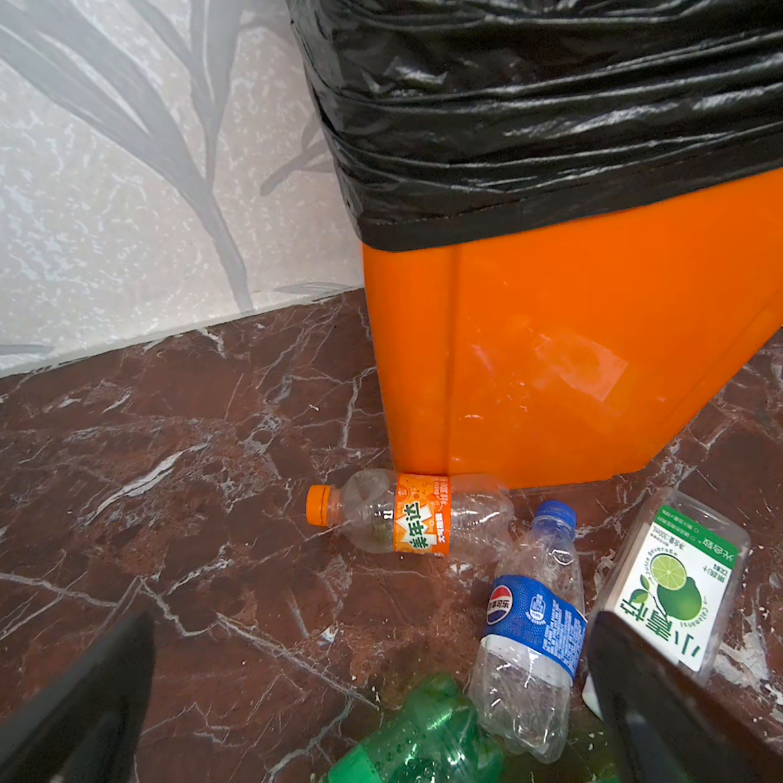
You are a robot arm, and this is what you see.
Would the blue label @ (x=530, y=615) have to move rightward in the picture to reach its centre? Return JSON.
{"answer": "no"}
To shove the blue label @ (x=530, y=615) toward the middle of the image, which side of it do you press on, right or left? Return JSON.
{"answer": "right"}
Going by the picture, should the blue cap @ (x=556, y=509) be shifted left or right to make it less off-centre? Return JSON.
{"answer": "left"}
Of right or left, which half of the picture contains the blue cap @ (x=556, y=509)? Return JSON.
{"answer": "right"}
Which is safer from a crop that removes the bottom part of the photo, the blue cap @ (x=556, y=509) or the green bottle @ (x=434, y=746)? Return JSON.
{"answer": "the blue cap"}
